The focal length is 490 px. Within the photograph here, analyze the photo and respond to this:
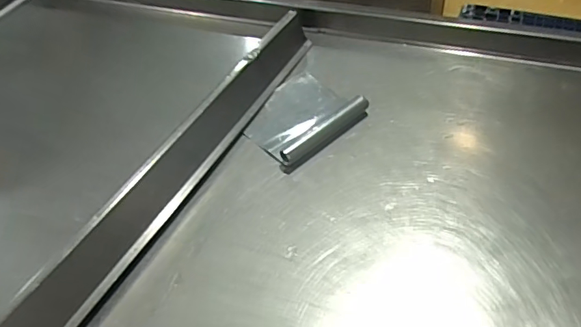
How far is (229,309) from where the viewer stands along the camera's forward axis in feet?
1.687

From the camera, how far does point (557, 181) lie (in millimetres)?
574

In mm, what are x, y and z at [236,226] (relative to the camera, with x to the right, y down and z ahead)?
(-65, 76, 589)

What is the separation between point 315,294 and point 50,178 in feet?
1.452

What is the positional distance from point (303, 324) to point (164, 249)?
0.189 m

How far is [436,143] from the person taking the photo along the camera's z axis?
64.2 centimetres

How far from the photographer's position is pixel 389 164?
2.051 feet

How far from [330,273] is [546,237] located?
0.782 feet

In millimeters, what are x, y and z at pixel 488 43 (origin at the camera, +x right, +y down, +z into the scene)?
(409, -247, 1007)

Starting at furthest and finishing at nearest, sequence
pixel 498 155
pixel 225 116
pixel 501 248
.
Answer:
pixel 225 116, pixel 498 155, pixel 501 248

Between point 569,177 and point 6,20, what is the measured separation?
0.998 m

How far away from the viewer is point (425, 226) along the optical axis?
55.4 centimetres

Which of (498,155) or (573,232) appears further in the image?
(498,155)

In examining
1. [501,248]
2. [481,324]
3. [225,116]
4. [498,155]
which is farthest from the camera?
[225,116]

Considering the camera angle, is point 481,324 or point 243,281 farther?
point 243,281

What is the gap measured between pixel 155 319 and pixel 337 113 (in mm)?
359

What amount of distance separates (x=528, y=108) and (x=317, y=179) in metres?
0.314

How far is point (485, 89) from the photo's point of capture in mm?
710

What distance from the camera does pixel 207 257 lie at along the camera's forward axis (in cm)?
56.3

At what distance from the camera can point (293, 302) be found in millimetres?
508

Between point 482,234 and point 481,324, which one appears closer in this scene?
point 481,324

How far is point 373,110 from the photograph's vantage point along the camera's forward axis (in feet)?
2.306

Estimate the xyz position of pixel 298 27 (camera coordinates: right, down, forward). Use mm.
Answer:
(13, -221, 801)
